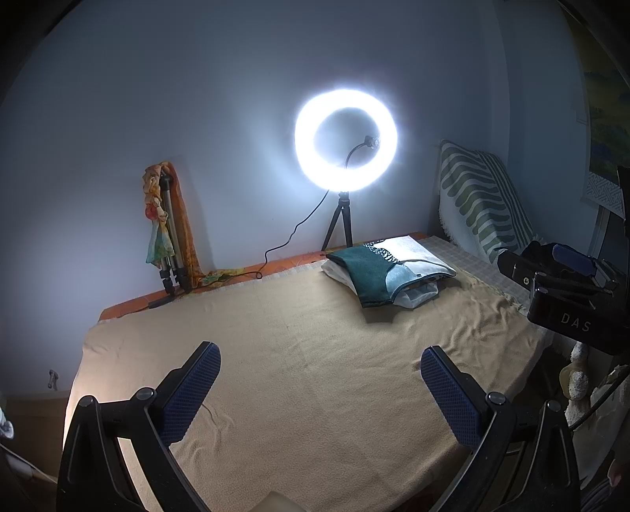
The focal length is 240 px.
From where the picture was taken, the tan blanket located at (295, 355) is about 39.9 centimeters away.
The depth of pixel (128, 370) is 33.2 centimeters.
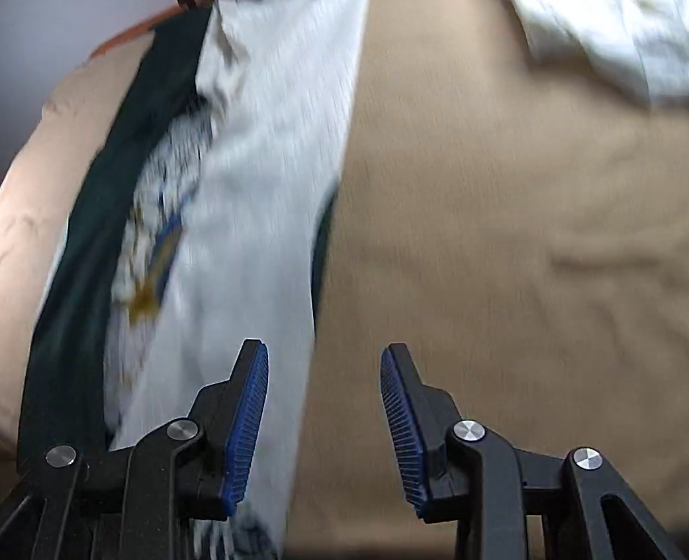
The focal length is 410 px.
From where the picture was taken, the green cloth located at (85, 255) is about 30.7 centimeters away.
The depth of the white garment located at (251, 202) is 27.2 centimeters.
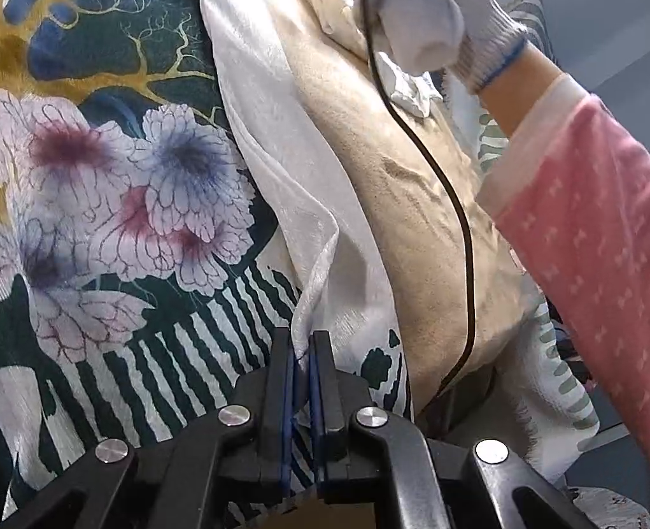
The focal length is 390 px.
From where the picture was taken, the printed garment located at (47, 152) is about 9.9 centimeters away.
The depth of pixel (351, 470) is 7.2 centimeters.
